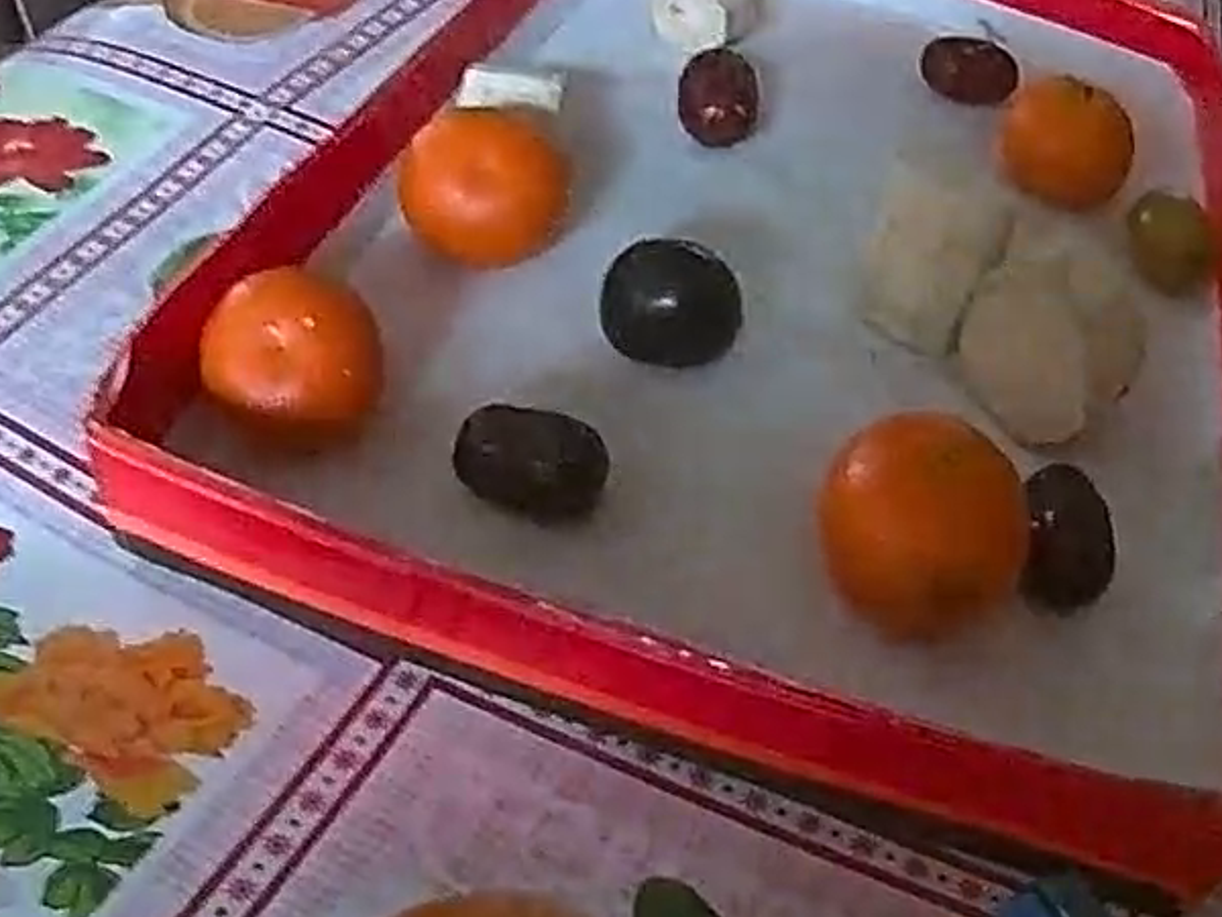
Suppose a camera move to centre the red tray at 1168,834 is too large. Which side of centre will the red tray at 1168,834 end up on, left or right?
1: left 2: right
1: left
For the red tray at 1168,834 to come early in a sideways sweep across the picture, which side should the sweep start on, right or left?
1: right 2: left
1: right
